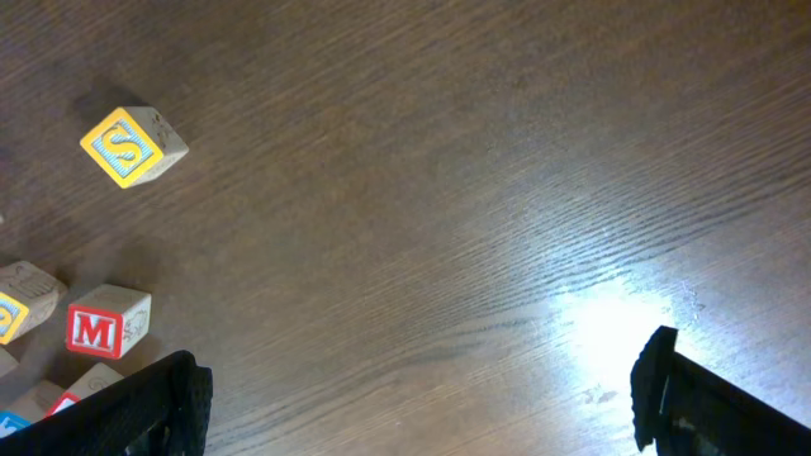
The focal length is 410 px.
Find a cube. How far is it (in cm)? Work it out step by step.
Position in the image: (133, 145)
Opposite edges: (105, 170), (164, 120)
Apparent size = √((164 - 105)² + (170 - 120)²) = 77 px
Physical size ≈ 4.0 cm
Distance from the camera = focal length · physical size / apparent size = 410 · 4.0 / 77 = 21.3 cm
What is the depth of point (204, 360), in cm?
27.6
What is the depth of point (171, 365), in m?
0.08
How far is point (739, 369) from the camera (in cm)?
29.9
